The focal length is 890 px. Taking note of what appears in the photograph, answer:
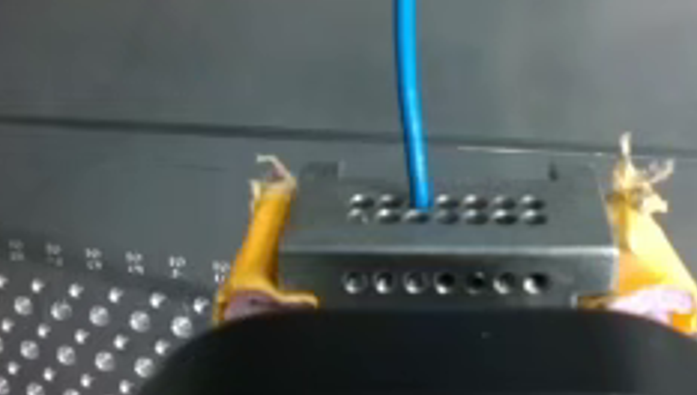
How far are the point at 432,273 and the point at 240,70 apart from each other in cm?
22.2

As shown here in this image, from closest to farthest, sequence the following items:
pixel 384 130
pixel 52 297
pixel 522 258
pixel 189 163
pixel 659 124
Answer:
pixel 522 258 → pixel 659 124 → pixel 384 130 → pixel 189 163 → pixel 52 297

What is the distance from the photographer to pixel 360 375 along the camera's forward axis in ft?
0.265

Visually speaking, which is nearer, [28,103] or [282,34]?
[282,34]

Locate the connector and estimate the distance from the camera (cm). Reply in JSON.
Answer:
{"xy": [471, 270], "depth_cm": 11.3}

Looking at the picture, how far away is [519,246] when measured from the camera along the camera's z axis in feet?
0.363

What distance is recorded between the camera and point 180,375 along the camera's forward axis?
85 millimetres

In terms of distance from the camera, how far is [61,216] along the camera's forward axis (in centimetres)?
37.8

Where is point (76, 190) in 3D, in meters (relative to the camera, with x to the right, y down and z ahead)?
(-0.107, -0.003, 0.371)

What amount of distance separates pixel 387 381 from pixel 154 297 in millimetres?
301

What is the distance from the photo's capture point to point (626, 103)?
0.871 feet

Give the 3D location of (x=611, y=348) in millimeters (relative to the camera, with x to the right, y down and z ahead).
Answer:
(24, 14, 81)

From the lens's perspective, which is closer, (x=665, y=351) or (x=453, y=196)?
(x=665, y=351)

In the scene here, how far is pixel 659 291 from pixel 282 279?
4.8 cm

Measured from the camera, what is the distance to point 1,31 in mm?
366

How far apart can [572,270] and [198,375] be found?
5.0 centimetres

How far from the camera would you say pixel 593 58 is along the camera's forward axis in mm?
266

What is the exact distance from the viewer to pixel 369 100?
30.3 cm
